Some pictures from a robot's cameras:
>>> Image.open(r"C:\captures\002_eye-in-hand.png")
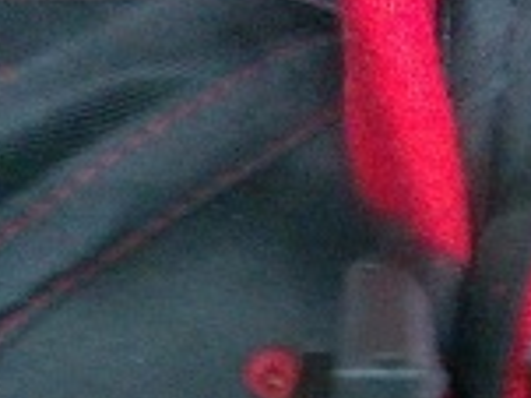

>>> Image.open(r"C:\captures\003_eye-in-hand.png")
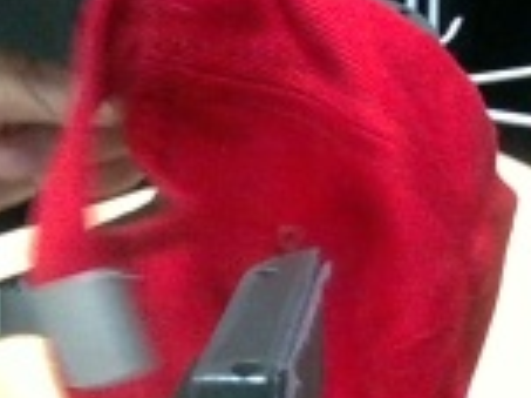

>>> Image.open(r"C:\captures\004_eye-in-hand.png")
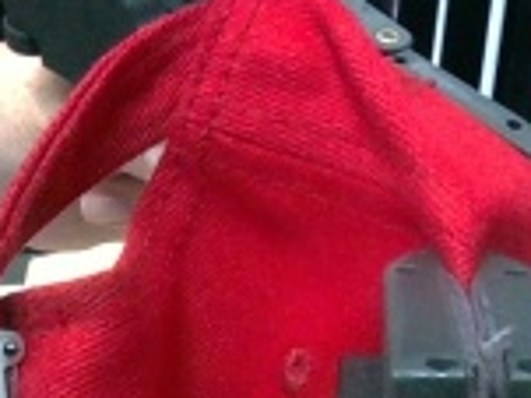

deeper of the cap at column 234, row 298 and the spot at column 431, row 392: the cap at column 234, row 298
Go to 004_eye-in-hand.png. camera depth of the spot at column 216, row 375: 12.3 centimetres
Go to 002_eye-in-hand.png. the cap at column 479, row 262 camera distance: 9.2 centimetres
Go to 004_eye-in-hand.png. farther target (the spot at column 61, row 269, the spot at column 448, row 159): the spot at column 61, row 269
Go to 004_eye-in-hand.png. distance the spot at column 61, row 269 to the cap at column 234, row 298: 54.1 centimetres
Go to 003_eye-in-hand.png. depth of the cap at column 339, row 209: 16.2 centimetres
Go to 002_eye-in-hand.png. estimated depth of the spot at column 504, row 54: 9.8 centimetres
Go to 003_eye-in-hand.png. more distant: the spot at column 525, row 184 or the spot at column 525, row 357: the spot at column 525, row 184
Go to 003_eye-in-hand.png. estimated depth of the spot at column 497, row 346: 51.2 centimetres
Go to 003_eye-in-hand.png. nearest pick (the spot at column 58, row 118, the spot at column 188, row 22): the spot at column 188, row 22
